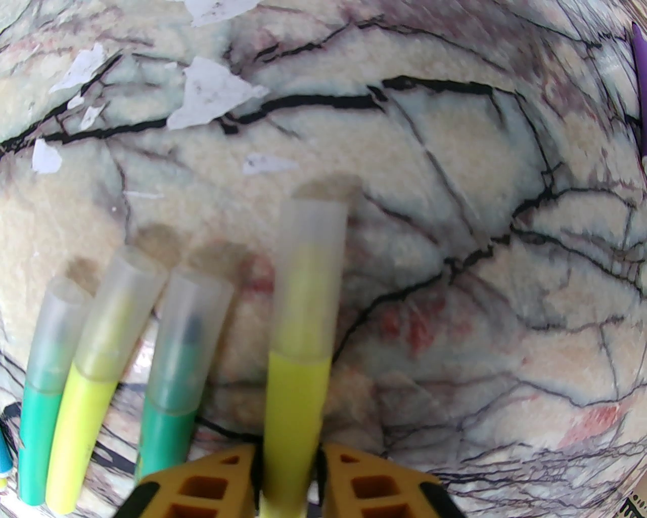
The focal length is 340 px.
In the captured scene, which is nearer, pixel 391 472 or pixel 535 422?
pixel 391 472

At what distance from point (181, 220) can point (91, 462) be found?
0.330 feet

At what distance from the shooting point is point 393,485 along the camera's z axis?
0.208 ft

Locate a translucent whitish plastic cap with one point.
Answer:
[309, 272]

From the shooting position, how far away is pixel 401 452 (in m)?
0.093

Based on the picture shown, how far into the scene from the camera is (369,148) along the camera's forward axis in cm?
8.0

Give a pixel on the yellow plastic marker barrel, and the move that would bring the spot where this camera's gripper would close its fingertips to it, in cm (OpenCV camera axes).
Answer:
(295, 399), offset (-0.1, -1.6, -1.4)

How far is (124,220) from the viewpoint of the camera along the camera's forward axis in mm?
82

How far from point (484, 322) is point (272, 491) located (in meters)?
0.079

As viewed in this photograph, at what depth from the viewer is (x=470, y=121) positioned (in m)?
0.079

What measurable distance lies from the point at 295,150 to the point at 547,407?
5.16 inches

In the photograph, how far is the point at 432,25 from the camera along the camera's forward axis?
0.244 ft

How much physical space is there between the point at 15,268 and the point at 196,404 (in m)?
0.076

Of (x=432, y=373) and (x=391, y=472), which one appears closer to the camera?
(x=391, y=472)

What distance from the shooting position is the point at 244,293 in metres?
0.085

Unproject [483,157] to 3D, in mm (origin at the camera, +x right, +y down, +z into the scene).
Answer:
(54, -29, 80)

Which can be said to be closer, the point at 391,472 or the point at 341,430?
the point at 391,472

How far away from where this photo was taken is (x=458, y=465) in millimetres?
95

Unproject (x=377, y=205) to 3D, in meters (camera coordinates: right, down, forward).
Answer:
(0.021, -0.014, 0.082)
